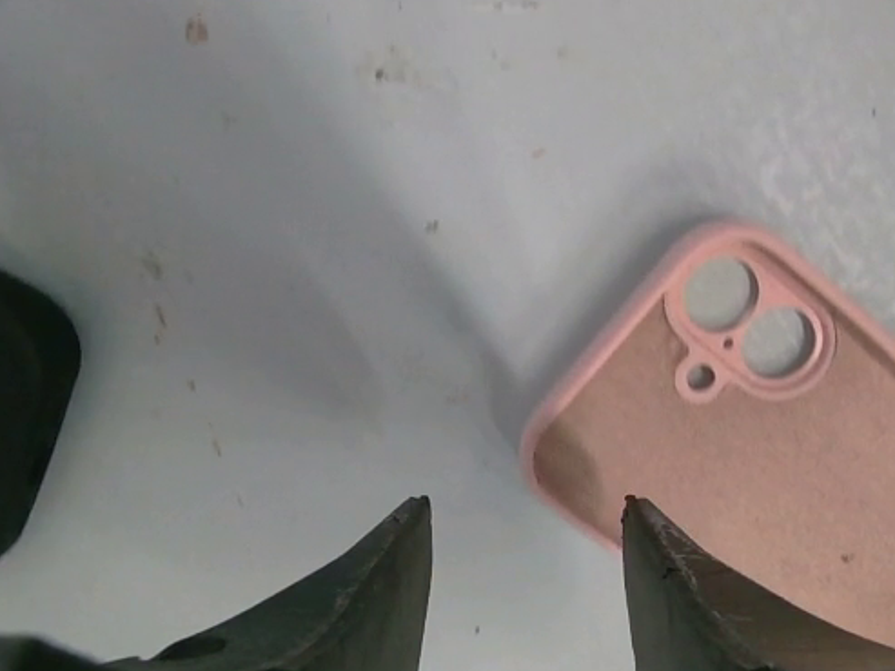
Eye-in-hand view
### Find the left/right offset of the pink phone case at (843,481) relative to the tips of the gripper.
Right by 7.7 cm.

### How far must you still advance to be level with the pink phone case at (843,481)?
Approximately 1.5 cm.

